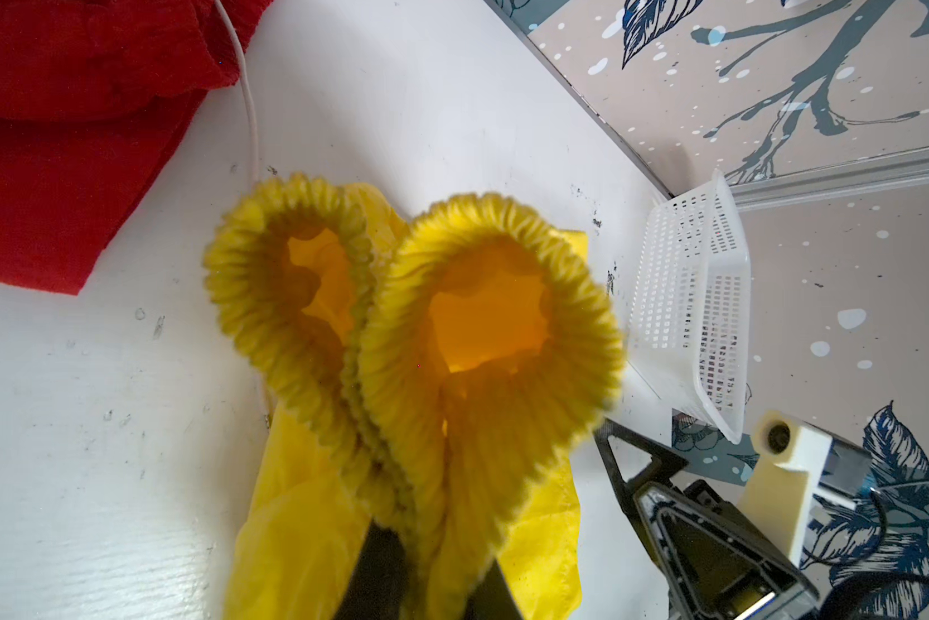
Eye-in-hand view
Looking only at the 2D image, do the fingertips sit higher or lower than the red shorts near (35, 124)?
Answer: Lower
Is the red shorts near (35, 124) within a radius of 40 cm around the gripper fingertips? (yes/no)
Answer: Yes
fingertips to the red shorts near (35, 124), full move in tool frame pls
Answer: 16.1 cm to the left; 7.0 cm up; 10.9 cm forward
